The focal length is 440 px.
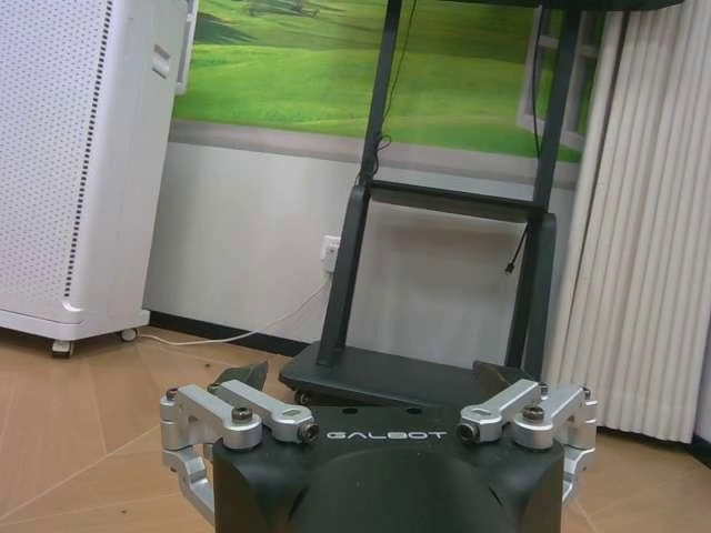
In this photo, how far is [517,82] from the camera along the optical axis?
1.351 meters

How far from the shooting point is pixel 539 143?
1335 mm

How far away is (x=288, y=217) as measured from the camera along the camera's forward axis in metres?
1.496

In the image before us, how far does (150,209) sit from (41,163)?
0.293 meters

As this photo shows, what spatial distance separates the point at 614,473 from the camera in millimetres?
949

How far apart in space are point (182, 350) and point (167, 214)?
52.8 centimetres

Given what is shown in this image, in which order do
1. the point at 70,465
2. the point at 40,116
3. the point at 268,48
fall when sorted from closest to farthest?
the point at 70,465 < the point at 40,116 < the point at 268,48

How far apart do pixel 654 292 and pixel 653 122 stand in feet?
1.503

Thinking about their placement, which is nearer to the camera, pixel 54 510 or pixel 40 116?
pixel 54 510

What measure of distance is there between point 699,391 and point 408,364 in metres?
0.773

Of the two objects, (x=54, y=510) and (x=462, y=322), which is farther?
(x=462, y=322)

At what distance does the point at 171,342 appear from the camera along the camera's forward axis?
1.393 m

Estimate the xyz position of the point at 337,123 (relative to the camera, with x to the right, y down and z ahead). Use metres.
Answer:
(-0.037, -0.489, 1.461)

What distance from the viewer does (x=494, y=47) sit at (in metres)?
1.362

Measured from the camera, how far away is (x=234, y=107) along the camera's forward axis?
1.529 metres

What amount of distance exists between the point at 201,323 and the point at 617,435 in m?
1.349

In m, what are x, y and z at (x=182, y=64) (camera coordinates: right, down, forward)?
(-0.596, -0.735, 1.554)

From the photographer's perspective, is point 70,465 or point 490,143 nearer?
point 70,465

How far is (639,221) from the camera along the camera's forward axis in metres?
1.162

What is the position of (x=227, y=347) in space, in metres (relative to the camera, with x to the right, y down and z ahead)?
(-0.411, 0.266, 1.471)

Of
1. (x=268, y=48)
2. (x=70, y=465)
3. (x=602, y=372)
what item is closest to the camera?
(x=70, y=465)

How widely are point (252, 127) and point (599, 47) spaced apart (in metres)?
1.132

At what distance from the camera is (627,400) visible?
45.56 inches
